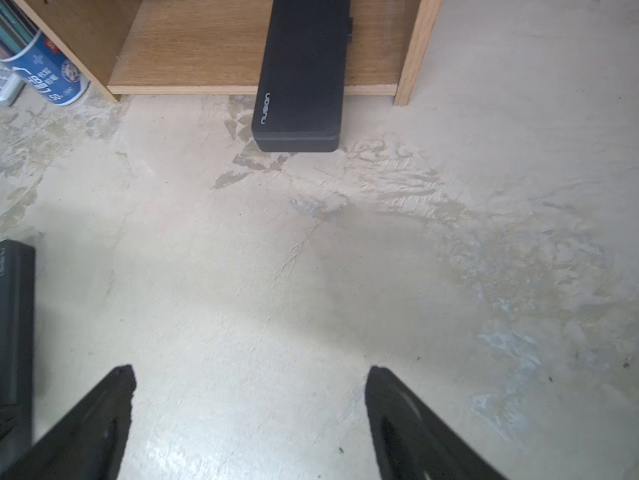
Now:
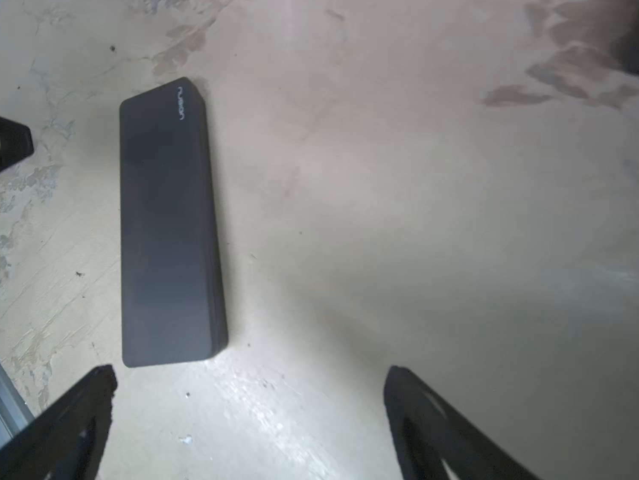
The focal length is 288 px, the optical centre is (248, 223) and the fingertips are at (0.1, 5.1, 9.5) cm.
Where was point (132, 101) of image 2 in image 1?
out of view
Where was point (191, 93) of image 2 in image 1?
[14, 249]
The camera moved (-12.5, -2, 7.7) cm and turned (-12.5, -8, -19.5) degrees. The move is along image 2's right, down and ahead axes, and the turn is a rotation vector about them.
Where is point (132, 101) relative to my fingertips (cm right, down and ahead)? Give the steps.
In image 1: out of view, so can't triangulate
Depth ≈ 24.2 cm
Right of the camera ≈ -9.7 cm
Down from the camera ≈ -9.5 cm
From the fingertips = (right, down, depth) − fingertips = (-9.7, -9.5, 24.2) − (0.1, 5.1, 9.5) = (-9.8, -14.6, 14.7) cm
Between the fingers? no
